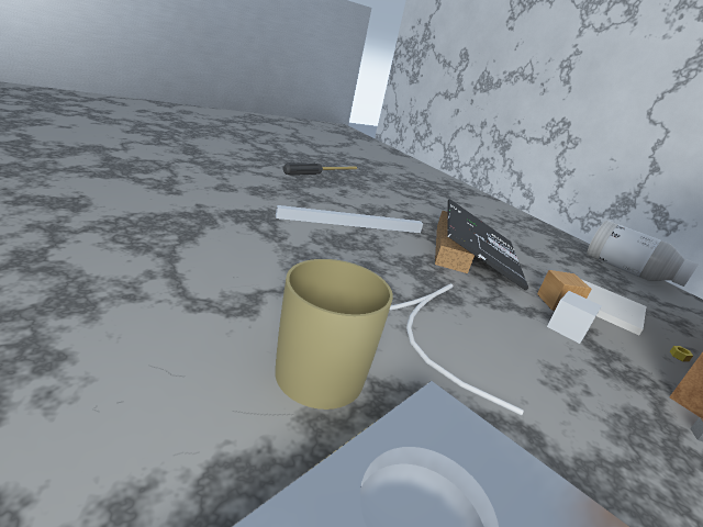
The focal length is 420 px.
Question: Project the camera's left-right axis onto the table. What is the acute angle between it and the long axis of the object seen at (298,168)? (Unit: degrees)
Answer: ~42°

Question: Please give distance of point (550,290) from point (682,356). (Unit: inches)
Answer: ~4.4 in

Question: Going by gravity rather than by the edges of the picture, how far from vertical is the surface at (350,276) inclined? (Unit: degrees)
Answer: ~0°

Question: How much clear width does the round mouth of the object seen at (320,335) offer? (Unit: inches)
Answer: ~2.1 in

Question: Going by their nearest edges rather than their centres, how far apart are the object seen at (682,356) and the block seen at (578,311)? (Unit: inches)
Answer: ~2.8 in

